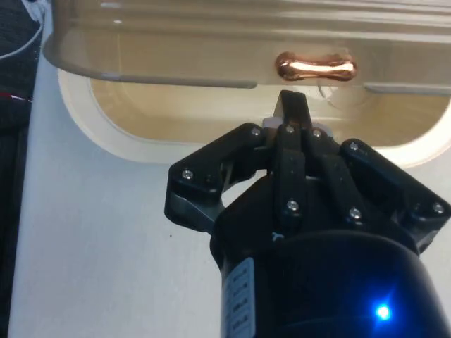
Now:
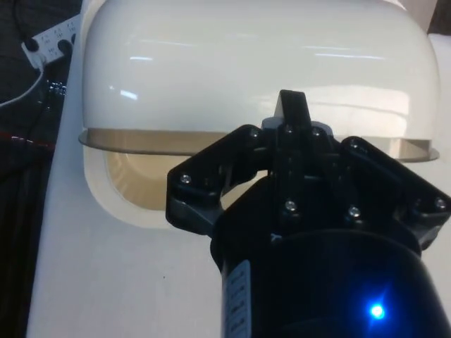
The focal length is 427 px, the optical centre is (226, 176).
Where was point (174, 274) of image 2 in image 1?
[184, 232]
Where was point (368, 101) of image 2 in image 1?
out of view
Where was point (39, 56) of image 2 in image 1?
[38, 7]
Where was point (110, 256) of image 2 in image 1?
[107, 211]
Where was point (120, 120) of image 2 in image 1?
out of view
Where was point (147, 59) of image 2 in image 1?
out of view
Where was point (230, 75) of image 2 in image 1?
out of view
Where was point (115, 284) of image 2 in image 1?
[115, 244]
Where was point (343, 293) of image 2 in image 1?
on the gripper
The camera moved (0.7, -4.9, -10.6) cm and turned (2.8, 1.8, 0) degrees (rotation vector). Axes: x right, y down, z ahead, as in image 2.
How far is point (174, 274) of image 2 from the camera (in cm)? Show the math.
In image 1: (184, 232)
Lens distortion: small
Corrected for the turn = (184, 232) rotated by (-2.8, -1.8, 0) degrees = (170, 254)
Disparity in y = 254 - 274 = -20 px
Pixels from centre = 254 - 176 = 78 px
Depth = (focal length · move down - pixels from centre · move ahead) / disparity = (427 · (-4.9) - 78 · (-10.6)) / (-20) = (-2092.3 - (-826.8)) / (-20) = -1265.5 / (-20) = 63.3 cm
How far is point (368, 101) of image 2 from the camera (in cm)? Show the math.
In image 1: out of view, so can't triangulate
Depth by eye ≈ 33.4 cm
